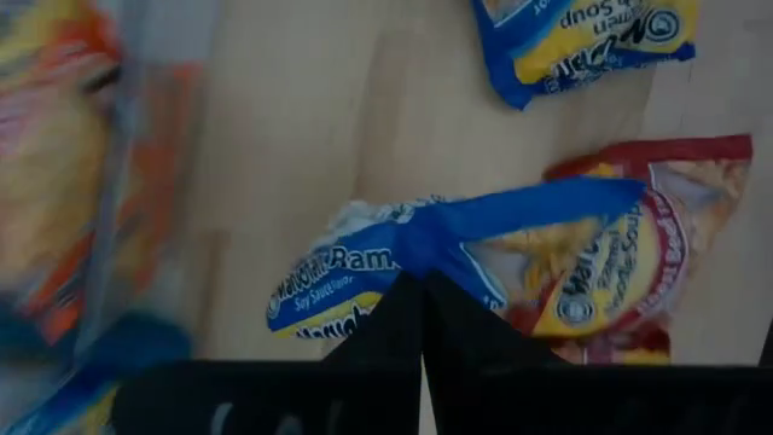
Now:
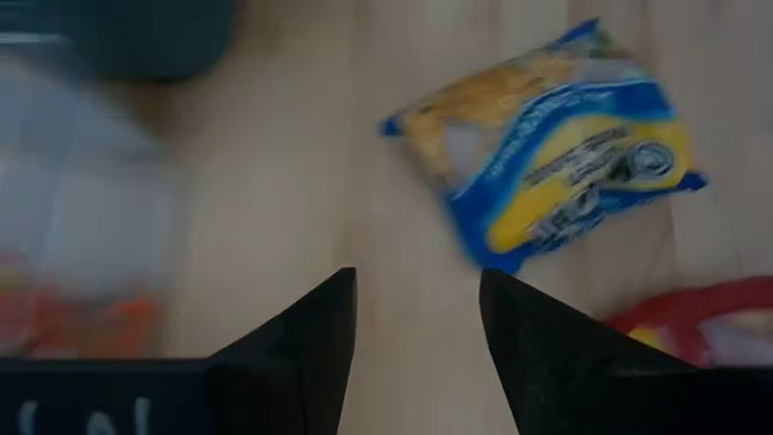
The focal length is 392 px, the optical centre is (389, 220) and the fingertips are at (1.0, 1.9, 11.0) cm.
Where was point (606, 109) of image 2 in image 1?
out of view
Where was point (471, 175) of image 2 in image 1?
[515, 6]
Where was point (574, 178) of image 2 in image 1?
[598, 28]
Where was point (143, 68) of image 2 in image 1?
out of view
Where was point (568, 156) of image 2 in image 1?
[601, 5]
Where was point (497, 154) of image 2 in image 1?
out of view
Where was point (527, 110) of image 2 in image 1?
out of view
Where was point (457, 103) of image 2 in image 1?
out of view
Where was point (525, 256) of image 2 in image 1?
[536, 94]
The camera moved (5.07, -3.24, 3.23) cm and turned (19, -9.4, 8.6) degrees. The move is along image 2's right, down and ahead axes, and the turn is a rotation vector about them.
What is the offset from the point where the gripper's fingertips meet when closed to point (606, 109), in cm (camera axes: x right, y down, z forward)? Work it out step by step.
In image 1: out of view, so can't triangulate
Depth by eye ≈ 19.0 cm
Right of the camera = (x - centre x) * depth / focal length = (606 - 389) * 19.0 / 392 = 10.5 cm
Down from the camera = (y - centre y) * depth / focal length = (109 - 220) * 19.0 / 392 = -5.4 cm
From the fingertips = (right, down, depth) - fingertips = (10.5, -5.4, 19.0) - (1.0, 1.9, 11.0) = (9.5, -7.3, 8.0) cm
Would closing now pinch that exact spot? no
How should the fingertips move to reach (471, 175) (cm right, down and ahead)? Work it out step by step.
In image 1: (515, 6)
Lens distortion: small
With the camera's turn undone = (515, 6) rotated by (-19, 9.4, -8.6) degrees = (547, 127)
Parallax in x = 547 - 471 = 76 px
Pixels from centre = 547 - 389 = 158 px
Depth = (focal length * move right - pixels from centre * move ahead) / parallax = (392 * 5.07 - 158 * 3.23) / 76 = (1987.44 - 510.34) / 76 = 1477.1 / 76 = 19.4 cm
Right of the camera = (x - centre x) * depth / focal length = (471 - 389) * 19.4 / 392 = 4.1 cm
Down from the camera = (y - centre y) * depth / focal length = (175 - 220) * 19.4 / 392 = -2.2 cm
From the fingertips = (right, down, depth) - fingertips = (4.1, -2.2, 19.4) - (1.0, 1.9, 11.0) = (3.1, -4.1, 8.4) cm
Would closing now pinch that exact spot? no
